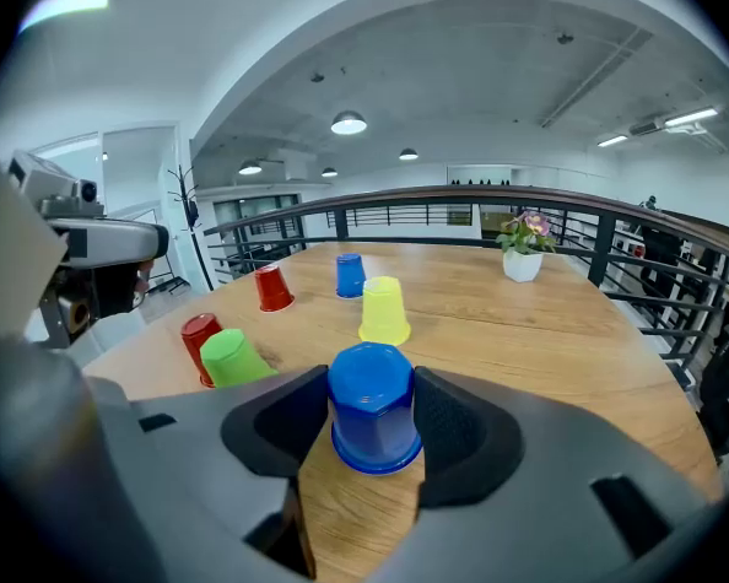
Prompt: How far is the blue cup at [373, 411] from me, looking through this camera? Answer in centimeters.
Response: approximately 8.1cm

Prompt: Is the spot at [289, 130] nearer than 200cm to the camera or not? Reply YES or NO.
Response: NO

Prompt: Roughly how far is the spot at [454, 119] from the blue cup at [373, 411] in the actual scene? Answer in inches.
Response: approximately 231.3in

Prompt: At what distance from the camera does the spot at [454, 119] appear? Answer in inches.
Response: approximately 129.9in

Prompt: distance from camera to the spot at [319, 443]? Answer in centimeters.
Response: approximately 13.8cm

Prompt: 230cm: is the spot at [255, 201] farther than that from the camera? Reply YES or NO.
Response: YES

